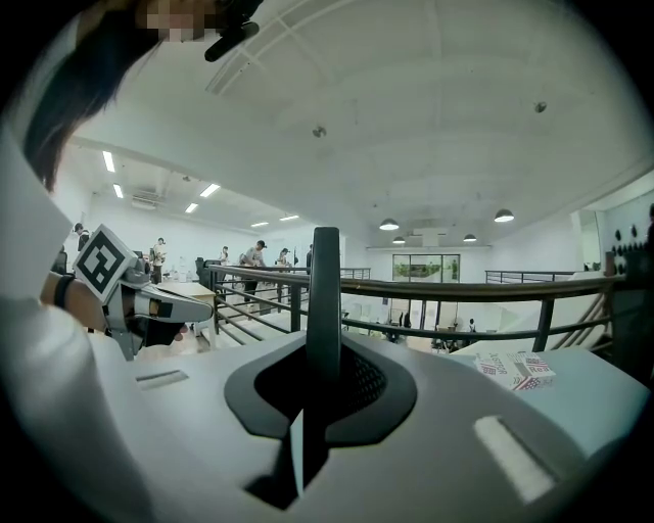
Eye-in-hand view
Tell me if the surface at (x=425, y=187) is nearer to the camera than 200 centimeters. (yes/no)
no
